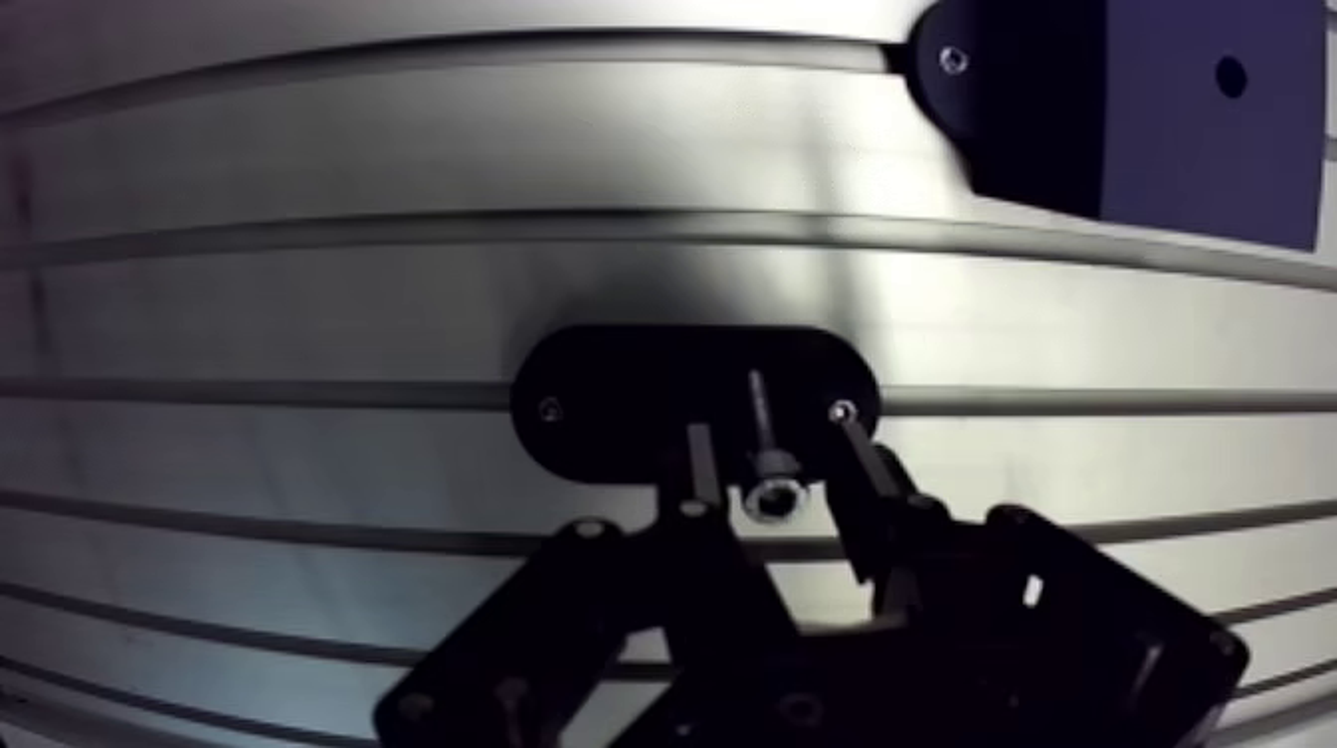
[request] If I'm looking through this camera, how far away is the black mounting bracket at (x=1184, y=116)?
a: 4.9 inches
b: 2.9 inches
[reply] a
